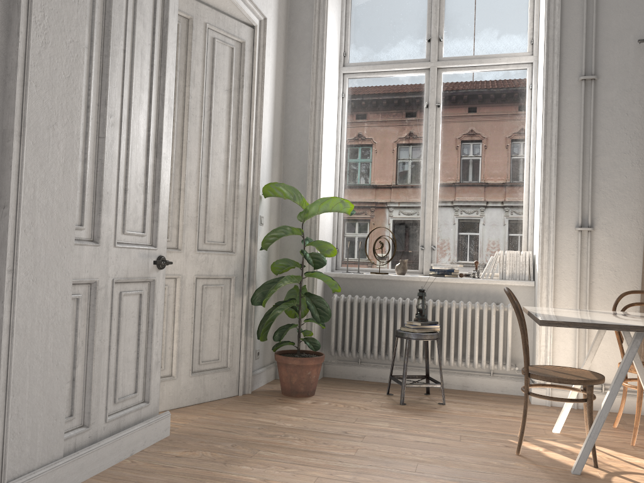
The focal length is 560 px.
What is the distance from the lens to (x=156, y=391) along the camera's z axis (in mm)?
3140

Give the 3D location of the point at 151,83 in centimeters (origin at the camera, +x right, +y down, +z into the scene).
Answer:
(-93, -89, 303)

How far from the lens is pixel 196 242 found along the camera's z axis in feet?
12.7

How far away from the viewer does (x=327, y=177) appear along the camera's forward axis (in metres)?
5.03

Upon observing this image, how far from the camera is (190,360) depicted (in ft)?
12.6

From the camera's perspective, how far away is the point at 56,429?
2363 millimetres

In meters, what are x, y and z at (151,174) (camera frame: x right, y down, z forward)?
(-0.94, -0.39, 3.06)

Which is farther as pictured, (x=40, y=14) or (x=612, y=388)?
(x=612, y=388)

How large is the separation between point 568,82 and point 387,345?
2.59 metres

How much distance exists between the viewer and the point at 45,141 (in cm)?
226

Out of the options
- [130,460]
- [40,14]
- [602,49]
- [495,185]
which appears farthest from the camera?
[495,185]

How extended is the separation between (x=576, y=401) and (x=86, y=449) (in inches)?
97.6

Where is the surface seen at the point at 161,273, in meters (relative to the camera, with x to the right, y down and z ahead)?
(-0.91, 0.15, 3.15)

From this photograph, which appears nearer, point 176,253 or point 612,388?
point 612,388

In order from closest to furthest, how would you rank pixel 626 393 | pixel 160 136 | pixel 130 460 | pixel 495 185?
pixel 130 460
pixel 160 136
pixel 626 393
pixel 495 185

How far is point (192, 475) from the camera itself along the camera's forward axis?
261 centimetres

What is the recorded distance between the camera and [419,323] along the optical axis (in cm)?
424

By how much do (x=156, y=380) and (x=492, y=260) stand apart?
2902 millimetres

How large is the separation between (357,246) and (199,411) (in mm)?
2210

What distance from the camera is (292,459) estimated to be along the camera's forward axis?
288 cm

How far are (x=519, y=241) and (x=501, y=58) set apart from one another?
162cm

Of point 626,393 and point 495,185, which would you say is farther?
point 495,185

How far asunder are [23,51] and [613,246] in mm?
3994
